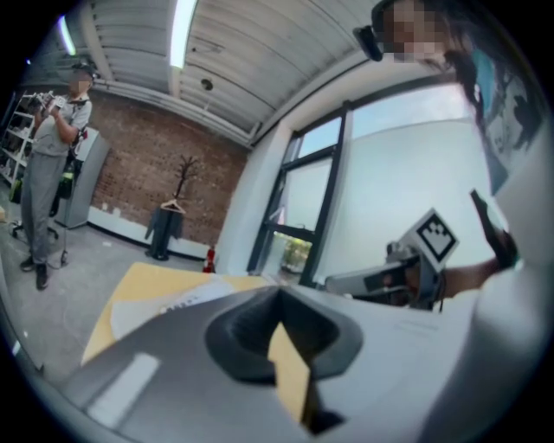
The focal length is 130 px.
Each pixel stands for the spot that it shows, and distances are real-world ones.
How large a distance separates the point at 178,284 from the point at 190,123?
2987 millimetres

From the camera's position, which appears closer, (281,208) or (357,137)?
(357,137)

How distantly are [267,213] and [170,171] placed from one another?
1985mm

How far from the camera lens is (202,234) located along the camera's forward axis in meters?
2.289

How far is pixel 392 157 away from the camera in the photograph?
681 mm

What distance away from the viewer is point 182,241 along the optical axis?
6.818 ft

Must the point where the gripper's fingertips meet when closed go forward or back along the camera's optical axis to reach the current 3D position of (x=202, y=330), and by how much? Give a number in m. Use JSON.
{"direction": "back", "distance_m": 0.057}

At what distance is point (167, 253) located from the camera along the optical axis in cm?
191.7

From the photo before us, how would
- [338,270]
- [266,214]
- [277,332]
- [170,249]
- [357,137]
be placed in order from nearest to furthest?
[277,332] → [338,270] → [357,137] → [266,214] → [170,249]

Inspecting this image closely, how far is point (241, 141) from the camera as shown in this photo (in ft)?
7.980

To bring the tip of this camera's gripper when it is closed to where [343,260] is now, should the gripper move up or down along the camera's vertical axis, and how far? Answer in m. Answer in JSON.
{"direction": "down", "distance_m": 0.223}

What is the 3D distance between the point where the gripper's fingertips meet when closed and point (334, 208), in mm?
949

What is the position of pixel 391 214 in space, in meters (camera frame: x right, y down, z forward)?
(0.685, -0.040, 0.638)

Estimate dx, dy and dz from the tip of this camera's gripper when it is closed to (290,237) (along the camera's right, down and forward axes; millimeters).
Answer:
(130, 135, 1336)

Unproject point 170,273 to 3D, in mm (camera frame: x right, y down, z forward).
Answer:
(-420, 207, 400)

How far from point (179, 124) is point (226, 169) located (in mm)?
1342

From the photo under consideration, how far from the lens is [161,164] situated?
175.9 cm

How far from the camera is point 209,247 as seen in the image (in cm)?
235.9

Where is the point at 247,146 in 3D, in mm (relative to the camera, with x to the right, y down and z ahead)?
(-674, -1620, 2569)

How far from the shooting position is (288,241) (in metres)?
1.476

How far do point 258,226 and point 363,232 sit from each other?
1214 mm

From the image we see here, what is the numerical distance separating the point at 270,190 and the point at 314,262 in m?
1.157

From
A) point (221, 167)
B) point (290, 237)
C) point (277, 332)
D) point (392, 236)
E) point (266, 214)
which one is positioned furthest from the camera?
point (221, 167)

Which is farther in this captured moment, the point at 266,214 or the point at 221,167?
the point at 221,167

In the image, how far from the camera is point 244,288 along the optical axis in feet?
1.713

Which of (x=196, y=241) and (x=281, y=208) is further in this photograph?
(x=196, y=241)

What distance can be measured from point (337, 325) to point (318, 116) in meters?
2.073
